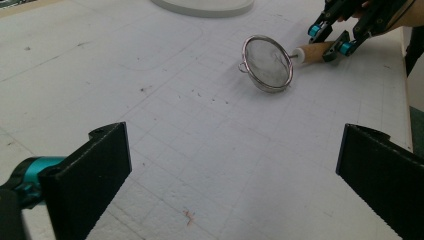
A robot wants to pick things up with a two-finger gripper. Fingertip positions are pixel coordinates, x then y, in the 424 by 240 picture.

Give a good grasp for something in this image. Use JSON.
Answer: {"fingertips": [[230, 64], [298, 71]]}

